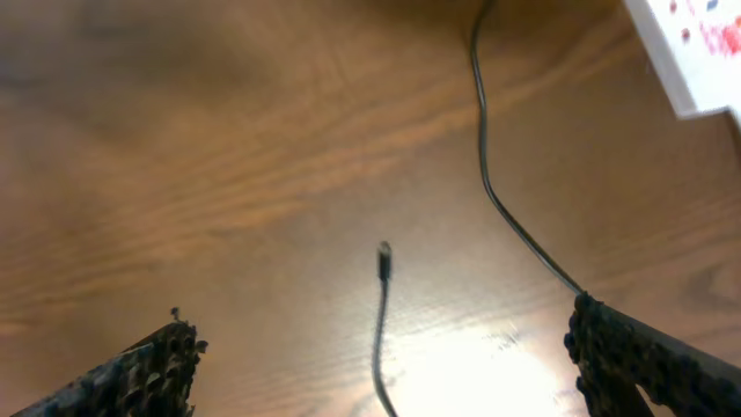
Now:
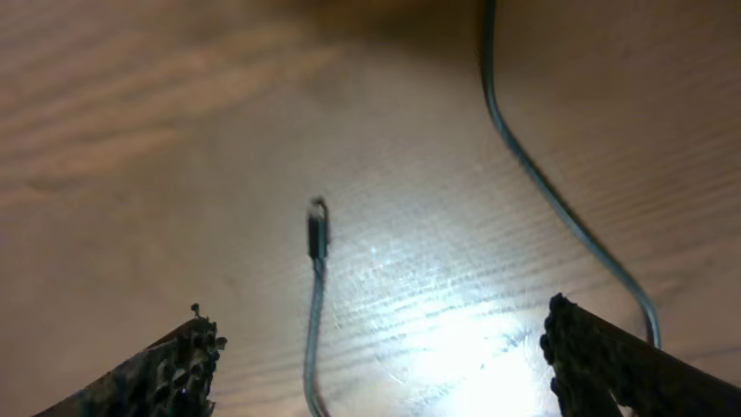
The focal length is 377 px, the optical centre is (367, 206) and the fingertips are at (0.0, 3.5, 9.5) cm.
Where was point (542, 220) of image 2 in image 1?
[523, 256]
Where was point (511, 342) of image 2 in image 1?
[510, 339]
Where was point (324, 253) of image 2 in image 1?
[388, 275]
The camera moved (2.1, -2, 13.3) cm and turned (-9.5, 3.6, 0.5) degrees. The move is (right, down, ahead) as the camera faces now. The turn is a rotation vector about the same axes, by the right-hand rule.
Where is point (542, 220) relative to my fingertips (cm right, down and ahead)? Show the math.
Same point in image 1: (523, 256)
Lens distortion: small
Without the rotation = (523, 256) rotated by (9.5, -3.6, -0.5) degrees = (495, 192)
Shift in x = 495 - 542 = -47 px
Pixels from centre = 495 - 367 = 128 px
Depth = (focal length * move right - pixels from centre * move ahead) / shift = (377 * 2.1 - 128 * 13.3) / (-47) = (791.7 - 1702.4) / (-47) = -910.7 / (-47) = 19.4 cm
Right of the camera = (x - centre x) * depth / focal length = (542 - 367) * 19.4 / 377 = 9.0 cm
Down from the camera = (y - centre y) * depth / focal length = (220 - 206) * 19.4 / 377 = 0.7 cm
From the fingertips = (right, down, depth) - fingertips = (9.0, 0.7, 19.4) - (0.0, 3.5, 9.5) = (9.0, -2.8, 9.9) cm
Between the fingers? no
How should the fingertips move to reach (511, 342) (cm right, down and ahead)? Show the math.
Same point in image 1: (510, 339)
Lens distortion: small
Without the rotation = (510, 339) rotated by (9.5, -3.6, -0.5) degrees = (479, 269)
Shift in y = 269 - 342 = -73 px
Pixels from centre = 269 - 206 = 63 px
Depth = (focal length * move down - pixels from centre * move ahead) / shift = (377 * (-2) - 63 * 13.3) / (-73) = (-754 - 837.9) / (-73) = -1591.9 / (-73) = 21.8 cm
Right of the camera = (x - centre x) * depth / focal length = (511 - 367) * 21.8 / 377 = 8.3 cm
Down from the camera = (y - centre y) * depth / focal length = (342 - 206) * 21.8 / 377 = 7.9 cm
From the fingertips = (right, down, depth) - fingertips = (8.3, 7.9, 21.8) - (0.0, 3.5, 9.5) = (8.3, 4.4, 12.3) cm
Between the fingers? no
